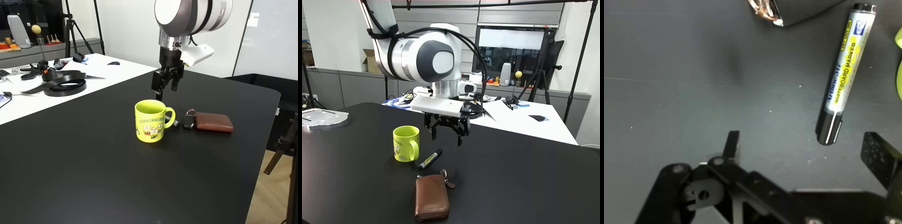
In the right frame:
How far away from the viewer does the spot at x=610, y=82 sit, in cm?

23.0

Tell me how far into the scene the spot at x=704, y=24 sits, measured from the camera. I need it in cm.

20.1

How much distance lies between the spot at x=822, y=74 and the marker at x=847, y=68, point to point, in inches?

1.1

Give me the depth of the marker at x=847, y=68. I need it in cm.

18.9

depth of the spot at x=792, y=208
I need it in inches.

2.9

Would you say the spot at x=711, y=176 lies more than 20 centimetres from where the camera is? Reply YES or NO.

NO.

